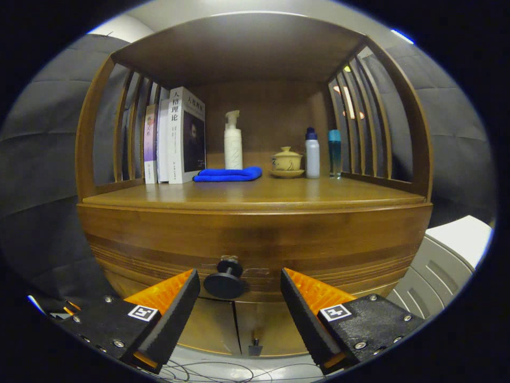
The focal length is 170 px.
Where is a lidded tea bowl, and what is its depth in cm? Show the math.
Position in the image: (287, 162)
Opposite edges: (271, 162), (302, 162)
Size in pixels = 302 - 271 = 31 px
Real size: about 7.3 cm
Depth = focal length * real size / size in pixels = 170 * 7.3 / 31 = 40.0 cm
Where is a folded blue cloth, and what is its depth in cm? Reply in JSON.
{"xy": [228, 174], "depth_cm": 37.3}
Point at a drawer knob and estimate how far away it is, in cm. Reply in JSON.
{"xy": [225, 282], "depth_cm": 14.2}
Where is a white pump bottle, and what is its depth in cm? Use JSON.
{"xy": [232, 141], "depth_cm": 40.6}
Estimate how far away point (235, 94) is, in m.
0.468
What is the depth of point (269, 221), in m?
0.168
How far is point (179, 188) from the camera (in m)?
0.300
